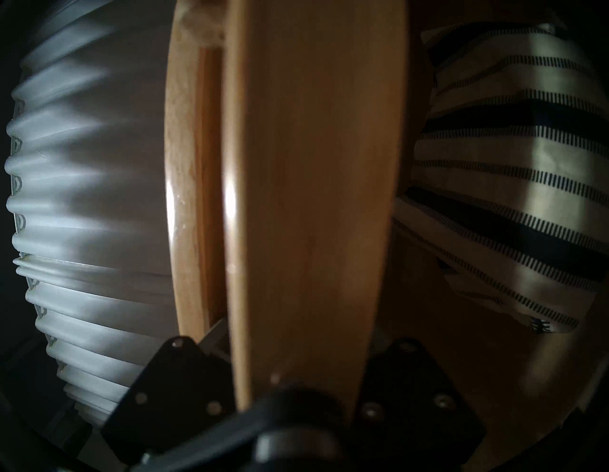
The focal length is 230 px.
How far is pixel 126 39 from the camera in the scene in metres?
0.726

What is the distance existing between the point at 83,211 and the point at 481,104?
4.475 feet

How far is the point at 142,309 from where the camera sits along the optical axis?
0.988 meters

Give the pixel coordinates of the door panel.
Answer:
[313, 197]

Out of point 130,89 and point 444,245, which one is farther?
point 130,89

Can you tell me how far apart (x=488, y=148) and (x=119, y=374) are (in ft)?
5.755

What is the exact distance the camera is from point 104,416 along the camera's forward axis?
49.09 inches

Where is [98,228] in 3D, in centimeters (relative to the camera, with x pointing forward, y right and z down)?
(95.4, -94.5, -2.7)

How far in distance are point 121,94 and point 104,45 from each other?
11.10 inches

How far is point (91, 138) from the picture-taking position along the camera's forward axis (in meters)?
0.851

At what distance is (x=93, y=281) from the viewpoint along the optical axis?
0.950m

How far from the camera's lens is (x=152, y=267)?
0.960m

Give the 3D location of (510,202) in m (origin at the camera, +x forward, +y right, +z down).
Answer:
(0.094, 0.098, -0.015)

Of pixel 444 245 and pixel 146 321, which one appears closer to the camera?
pixel 444 245

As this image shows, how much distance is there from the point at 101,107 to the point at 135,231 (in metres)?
0.566

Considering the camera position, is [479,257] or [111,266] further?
[111,266]

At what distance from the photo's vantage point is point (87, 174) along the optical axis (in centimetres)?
89.7

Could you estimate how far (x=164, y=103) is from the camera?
2.686 ft
